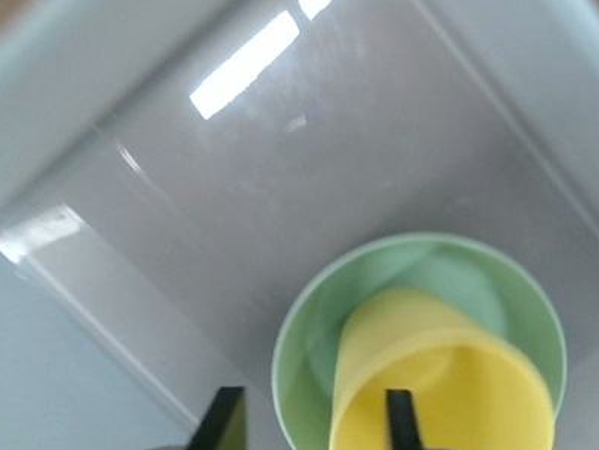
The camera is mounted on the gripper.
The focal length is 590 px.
### Any cup in view?
yes

### I'd like the distance from the camera to the point at (x=277, y=435).
The point at (x=277, y=435) is at a depth of 29.9 cm.

### What distance is the point at (x=26, y=382) from the camera at?
The camera is separated from the point at (x=26, y=382) by 23.8 cm.

### Find the bowl. Give the pixel, then the depth in centimetres.
(x=315, y=352), 28.5 cm

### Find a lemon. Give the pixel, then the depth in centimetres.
I can't find the lemon in this picture.

